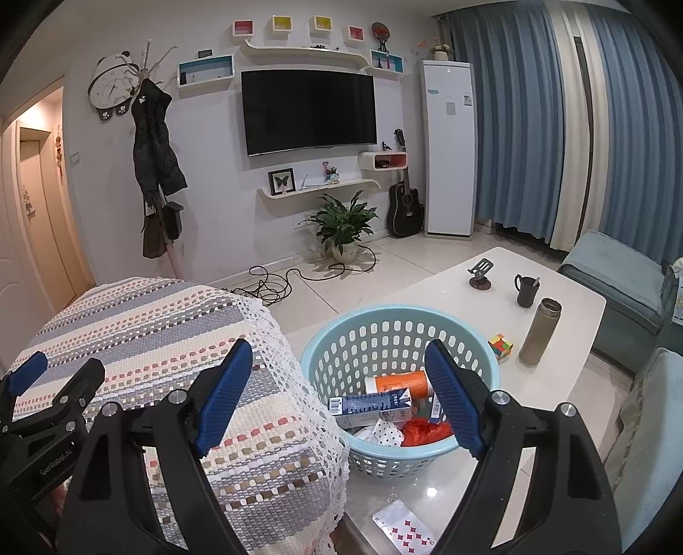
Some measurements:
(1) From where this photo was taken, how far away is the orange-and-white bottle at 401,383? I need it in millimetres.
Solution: 410
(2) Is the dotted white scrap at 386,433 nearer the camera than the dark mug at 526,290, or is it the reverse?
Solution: dotted white scrap
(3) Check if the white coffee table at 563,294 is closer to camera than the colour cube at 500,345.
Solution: no
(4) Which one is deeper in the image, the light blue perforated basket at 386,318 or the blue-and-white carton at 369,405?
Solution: light blue perforated basket
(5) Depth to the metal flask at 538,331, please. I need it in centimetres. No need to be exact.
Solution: 52
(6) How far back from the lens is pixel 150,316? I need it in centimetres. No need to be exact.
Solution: 32
